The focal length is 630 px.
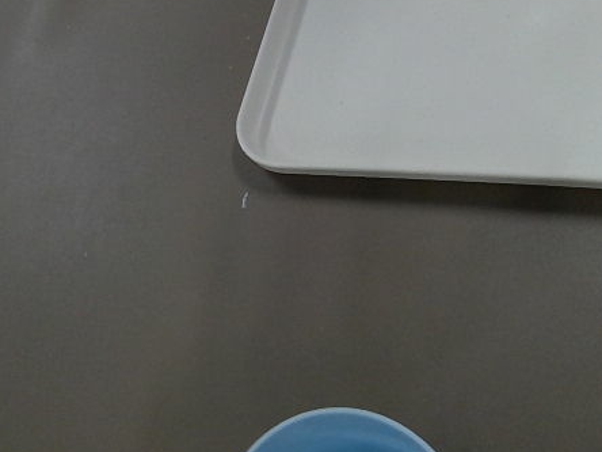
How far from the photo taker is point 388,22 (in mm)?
374

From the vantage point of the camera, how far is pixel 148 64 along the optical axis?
418 mm

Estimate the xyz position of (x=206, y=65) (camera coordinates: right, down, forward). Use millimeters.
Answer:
(-60, -102, 402)

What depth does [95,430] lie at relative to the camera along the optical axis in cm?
30.5

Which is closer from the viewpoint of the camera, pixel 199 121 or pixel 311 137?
pixel 311 137

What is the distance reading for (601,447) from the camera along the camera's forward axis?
0.241 metres

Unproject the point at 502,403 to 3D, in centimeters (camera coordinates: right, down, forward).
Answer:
(8.4, 7.4, 25.9)

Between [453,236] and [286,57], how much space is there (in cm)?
15.8

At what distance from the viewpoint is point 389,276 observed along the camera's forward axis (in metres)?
0.300

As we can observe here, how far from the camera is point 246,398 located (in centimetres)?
29.1

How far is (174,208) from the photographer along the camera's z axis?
35.6 cm

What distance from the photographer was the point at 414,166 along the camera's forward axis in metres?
0.322

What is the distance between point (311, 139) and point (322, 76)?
1.72 inches

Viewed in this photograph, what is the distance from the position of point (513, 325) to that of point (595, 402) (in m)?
0.044

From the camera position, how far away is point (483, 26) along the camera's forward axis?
0.352 metres

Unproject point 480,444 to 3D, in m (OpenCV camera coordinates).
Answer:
(0.073, 0.089, 0.254)

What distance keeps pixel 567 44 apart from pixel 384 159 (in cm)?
11.2

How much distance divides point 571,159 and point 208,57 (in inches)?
8.99

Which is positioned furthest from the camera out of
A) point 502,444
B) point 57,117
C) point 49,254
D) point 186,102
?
point 57,117

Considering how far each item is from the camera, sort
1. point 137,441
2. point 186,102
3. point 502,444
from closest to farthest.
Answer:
point 502,444 → point 137,441 → point 186,102

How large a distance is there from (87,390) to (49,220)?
11.6 cm

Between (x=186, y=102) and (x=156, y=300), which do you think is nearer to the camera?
(x=156, y=300)

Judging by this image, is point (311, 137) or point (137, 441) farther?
point (311, 137)
